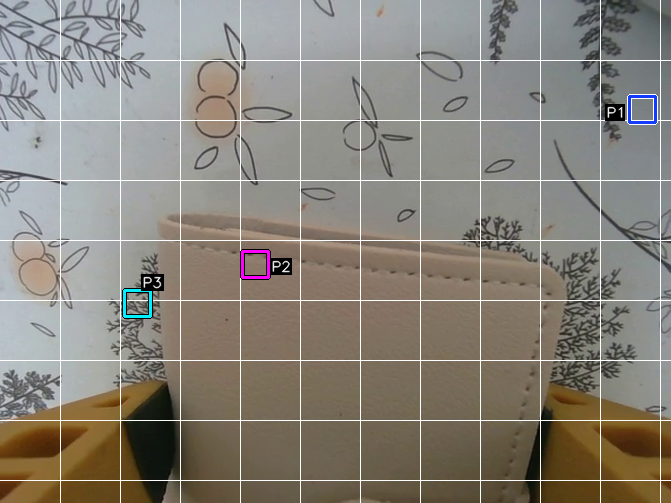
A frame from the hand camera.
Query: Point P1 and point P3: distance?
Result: 0.117 m
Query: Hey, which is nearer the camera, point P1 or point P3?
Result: Point P1
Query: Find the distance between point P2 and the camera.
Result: 0.070 m
